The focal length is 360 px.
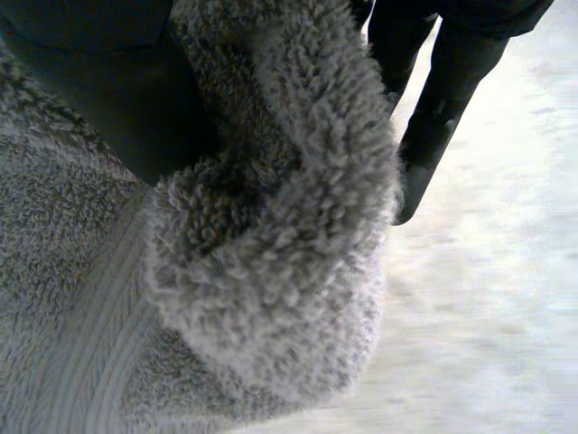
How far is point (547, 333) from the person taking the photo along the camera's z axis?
1.727 ft

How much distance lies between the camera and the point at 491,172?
63.8 centimetres

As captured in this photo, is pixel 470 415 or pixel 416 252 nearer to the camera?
pixel 470 415

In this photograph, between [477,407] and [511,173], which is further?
[511,173]

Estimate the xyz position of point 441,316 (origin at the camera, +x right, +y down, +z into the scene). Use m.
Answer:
(0.230, 0.152, 0.524)

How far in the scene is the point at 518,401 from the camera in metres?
0.484

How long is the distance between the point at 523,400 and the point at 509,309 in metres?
0.123

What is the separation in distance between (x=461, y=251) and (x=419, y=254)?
2.80 inches

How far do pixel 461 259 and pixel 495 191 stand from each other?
0.152 meters

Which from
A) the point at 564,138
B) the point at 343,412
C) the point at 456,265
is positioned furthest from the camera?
the point at 564,138

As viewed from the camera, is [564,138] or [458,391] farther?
[564,138]

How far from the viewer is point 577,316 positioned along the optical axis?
1.777 ft

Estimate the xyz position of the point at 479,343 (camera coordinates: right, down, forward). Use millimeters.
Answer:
(281, 187, 513)

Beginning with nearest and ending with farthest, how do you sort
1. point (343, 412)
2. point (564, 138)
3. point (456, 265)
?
point (343, 412), point (456, 265), point (564, 138)

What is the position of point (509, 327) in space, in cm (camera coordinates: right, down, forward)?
(33.4, 16.9, 52.5)

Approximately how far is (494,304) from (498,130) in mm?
341

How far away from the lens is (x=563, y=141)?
68.0cm

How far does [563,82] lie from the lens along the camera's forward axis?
2.445 ft

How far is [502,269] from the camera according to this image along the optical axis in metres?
0.563

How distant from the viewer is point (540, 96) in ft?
2.380

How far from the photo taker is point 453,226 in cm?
58.8

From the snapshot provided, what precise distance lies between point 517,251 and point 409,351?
0.254m

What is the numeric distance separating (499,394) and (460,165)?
371 millimetres
